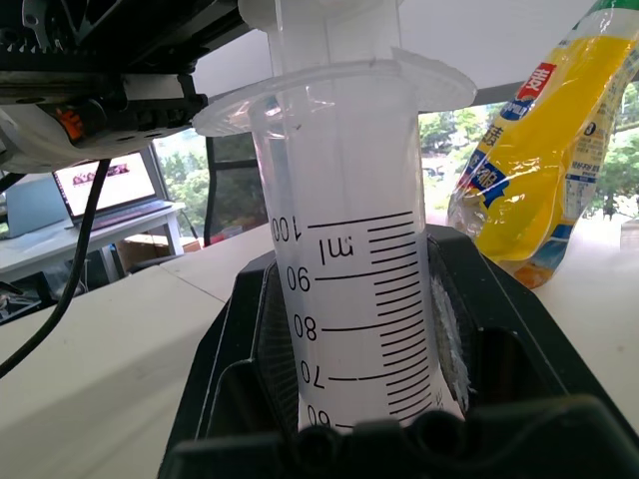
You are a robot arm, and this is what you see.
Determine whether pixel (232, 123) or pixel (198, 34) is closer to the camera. Pixel (232, 123)
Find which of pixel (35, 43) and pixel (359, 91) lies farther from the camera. Pixel (35, 43)
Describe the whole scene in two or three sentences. A clear plastic syringe with black volume markings is held upside down in the view between black gripper jaws above a pale tabletop. A shiny yellow plastic package is at the right, and dark machinery with a black cable is at the upper left. In the background, an open laptop sits on a table near windows with green trees outside.
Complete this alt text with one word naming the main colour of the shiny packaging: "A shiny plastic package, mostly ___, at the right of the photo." Yellow
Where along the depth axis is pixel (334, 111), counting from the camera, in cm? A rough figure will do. About 7 cm
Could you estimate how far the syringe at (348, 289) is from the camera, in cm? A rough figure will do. About 8 cm
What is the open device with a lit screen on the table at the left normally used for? Computing and viewing digital content
